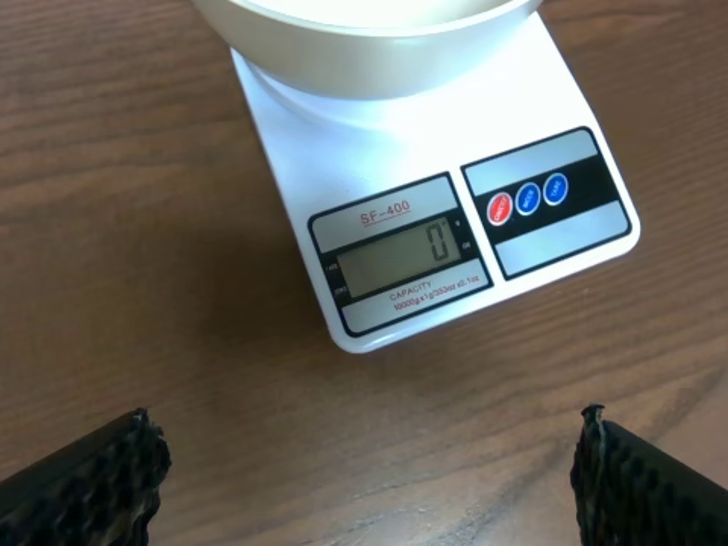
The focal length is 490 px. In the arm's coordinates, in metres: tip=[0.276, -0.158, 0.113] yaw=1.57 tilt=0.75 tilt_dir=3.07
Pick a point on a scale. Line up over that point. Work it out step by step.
Scale: pixel (452, 188)
Spot straight below the gripper: (352, 435)
Gap right in the picture ≈ 0.042 m
Gap up in the picture ≈ 0.106 m
Picture right, in the arm's axes = (cos(yaw), sin(yaw)) = (cos(1.57), sin(1.57)) = (0.001, 1.000)
Picture up, in the arm's axes = (-sin(yaw), cos(yaw)) = (-1.000, 0.001)
Move = gap right · picture right + gap up · picture up = 0.042 · (0.001, 1.000) + 0.106 · (-1.000, 0.001) = (-0.106, 0.042) m
New position = tip + move = (0.276, -0.158) + (-0.106, 0.042) = (0.170, -0.116) m
Distance to move = √((-0.106)² + 0.042²) = 0.114 m
Lined up already (within 0.02 m)? 0.114 ≥ 0.02, so no
